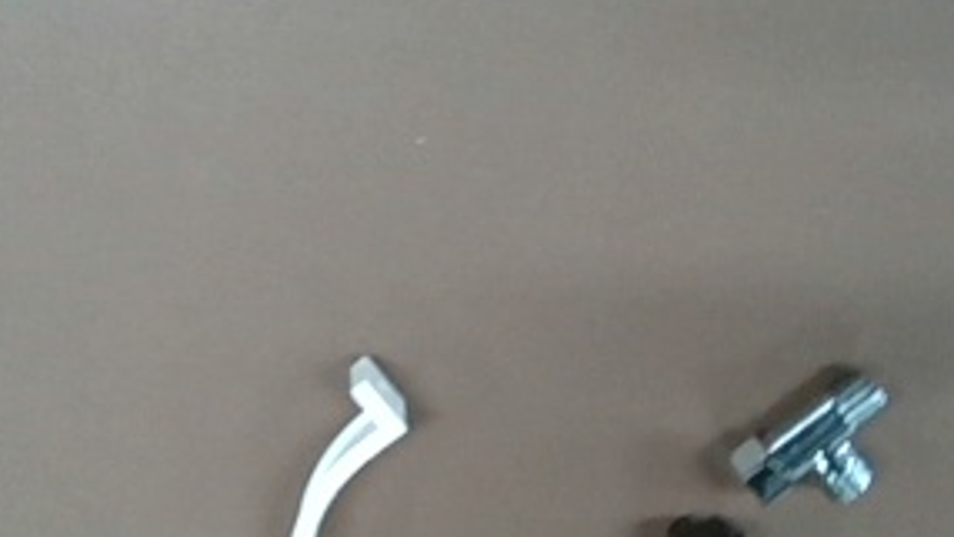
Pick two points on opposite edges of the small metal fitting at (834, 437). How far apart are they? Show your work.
Actual span ≈ 5.8 cm
Edges: (766, 502), (882, 392)
Apparent span = √((882 - 766)² + (502 - 392)²) = 160 px
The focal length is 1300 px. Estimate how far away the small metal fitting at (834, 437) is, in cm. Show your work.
Distance from the camera = focal length · actual span / apparent span = 1300 · 5.8 / 160 = 47.1 cm
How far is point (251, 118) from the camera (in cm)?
45.7
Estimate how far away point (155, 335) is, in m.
0.488
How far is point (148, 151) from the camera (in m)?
0.463
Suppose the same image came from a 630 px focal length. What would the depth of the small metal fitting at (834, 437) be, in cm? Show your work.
Distance from the camera = focal length · actual span / apparent span = 630 · 5.8 / 160 = 22.8 cm
